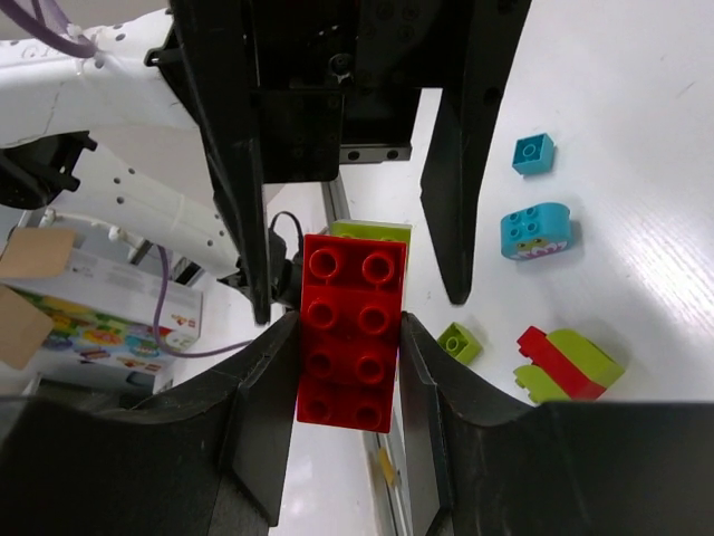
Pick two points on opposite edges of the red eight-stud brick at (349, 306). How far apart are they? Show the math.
Actual size: about 6.0 cm
Endpoints: (339, 426), (356, 239)
Apparent size = sqrt((356 - 339)^2 + (426 - 239)^2) = 188 px
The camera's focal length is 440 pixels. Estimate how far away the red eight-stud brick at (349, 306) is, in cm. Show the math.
Depth = focal length * actual size / apparent size = 440 * 6.0 / 188 = 14.0 cm
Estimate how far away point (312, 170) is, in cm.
20.9
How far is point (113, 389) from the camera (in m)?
2.499
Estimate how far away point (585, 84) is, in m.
0.439
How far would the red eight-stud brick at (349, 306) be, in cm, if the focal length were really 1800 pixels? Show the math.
Depth = focal length * actual size / apparent size = 1800 * 6.0 / 188 = 57.4 cm
